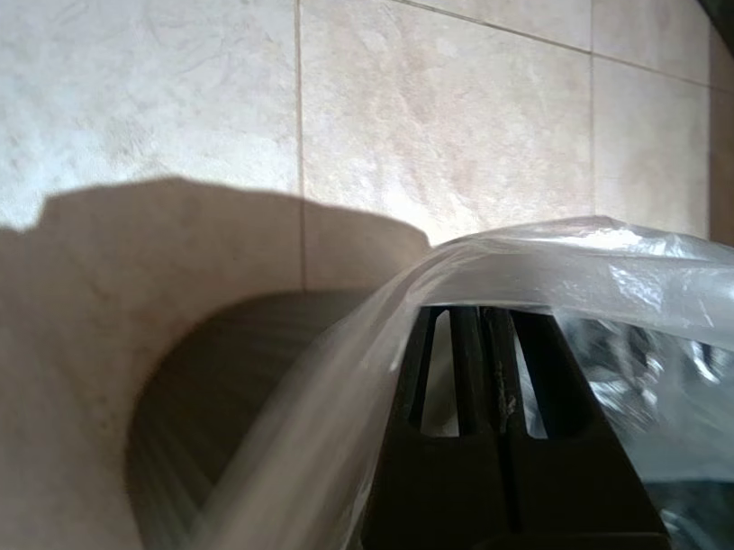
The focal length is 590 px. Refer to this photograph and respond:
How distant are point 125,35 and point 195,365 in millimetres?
195

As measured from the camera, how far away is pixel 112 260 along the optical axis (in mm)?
352

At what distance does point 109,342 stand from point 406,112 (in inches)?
10.08

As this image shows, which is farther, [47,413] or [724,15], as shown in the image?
[724,15]

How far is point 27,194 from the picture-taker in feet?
1.085

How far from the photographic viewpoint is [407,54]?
0.437 metres

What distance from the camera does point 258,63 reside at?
0.388 meters

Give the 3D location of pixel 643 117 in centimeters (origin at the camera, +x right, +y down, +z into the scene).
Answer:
(27.7, -16.0, 57.0)

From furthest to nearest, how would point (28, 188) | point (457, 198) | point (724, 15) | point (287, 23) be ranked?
point (724, 15) → point (457, 198) → point (287, 23) → point (28, 188)

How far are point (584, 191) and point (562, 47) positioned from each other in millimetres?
130

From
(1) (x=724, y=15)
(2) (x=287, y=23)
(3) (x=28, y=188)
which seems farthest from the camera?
(1) (x=724, y=15)

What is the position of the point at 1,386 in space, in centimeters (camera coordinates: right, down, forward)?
(-19.5, 6.0, 32.9)

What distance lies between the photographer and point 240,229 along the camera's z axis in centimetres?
38.7

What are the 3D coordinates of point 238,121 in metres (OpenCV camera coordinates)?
(-0.082, -0.098, 0.384)

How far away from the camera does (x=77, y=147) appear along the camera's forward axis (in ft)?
1.120

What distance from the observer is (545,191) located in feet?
1.667

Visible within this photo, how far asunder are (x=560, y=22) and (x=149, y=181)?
0.376 metres

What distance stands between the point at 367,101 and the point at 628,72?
296 mm

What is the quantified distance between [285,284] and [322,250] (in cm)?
3.7

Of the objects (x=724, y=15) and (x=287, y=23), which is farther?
(x=724, y=15)

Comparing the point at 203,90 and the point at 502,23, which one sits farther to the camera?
the point at 502,23

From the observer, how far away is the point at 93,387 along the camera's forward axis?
35.0cm

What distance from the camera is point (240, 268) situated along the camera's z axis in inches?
15.29
